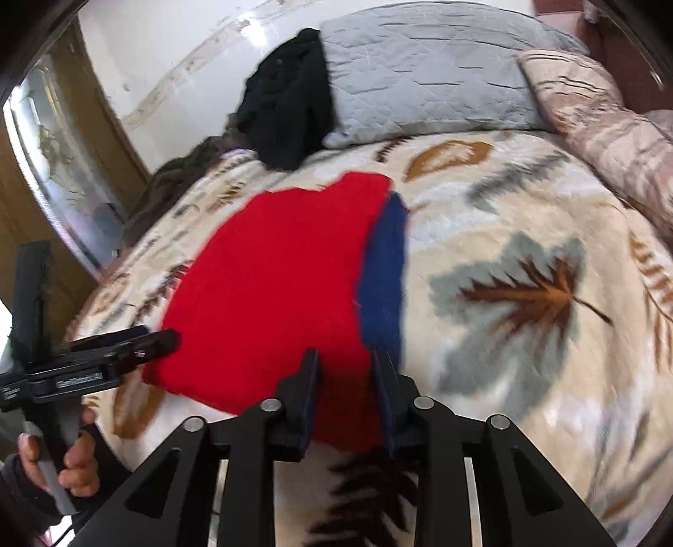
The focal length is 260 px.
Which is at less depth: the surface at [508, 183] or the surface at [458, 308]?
The surface at [458, 308].

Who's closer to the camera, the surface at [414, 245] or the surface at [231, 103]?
The surface at [414, 245].

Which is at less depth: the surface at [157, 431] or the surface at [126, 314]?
The surface at [157, 431].

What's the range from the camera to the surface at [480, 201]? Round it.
0.22 m.

